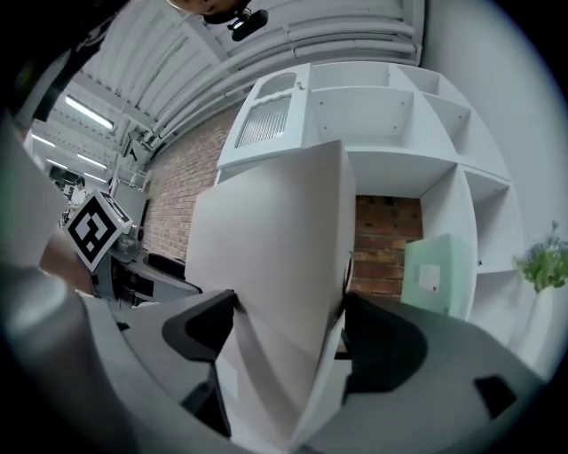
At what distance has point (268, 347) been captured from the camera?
0.066 metres

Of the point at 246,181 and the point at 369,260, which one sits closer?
the point at 246,181

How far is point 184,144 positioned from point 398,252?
7.864ft

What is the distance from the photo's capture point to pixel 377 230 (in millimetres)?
479

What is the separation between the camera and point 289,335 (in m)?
0.060

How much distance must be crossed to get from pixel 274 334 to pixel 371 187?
48.8 cm

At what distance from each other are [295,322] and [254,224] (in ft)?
0.213

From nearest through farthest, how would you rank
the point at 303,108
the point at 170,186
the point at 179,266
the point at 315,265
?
the point at 315,265, the point at 179,266, the point at 303,108, the point at 170,186

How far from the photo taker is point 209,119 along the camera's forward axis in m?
1.276

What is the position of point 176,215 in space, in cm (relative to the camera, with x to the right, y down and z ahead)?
(-102.0, -12.6, 101.9)

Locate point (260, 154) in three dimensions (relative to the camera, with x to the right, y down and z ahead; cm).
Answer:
(-7.4, -20.2, 33.5)

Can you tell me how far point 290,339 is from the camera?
60 millimetres

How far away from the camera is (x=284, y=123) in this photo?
0.338 meters

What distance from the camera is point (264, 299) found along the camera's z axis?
0.074m

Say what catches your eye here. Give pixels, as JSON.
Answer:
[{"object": "green folder", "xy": [435, 276]}]

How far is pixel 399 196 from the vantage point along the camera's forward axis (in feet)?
1.343

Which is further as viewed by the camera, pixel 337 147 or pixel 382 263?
pixel 382 263

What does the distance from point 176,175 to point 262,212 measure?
179.3 cm
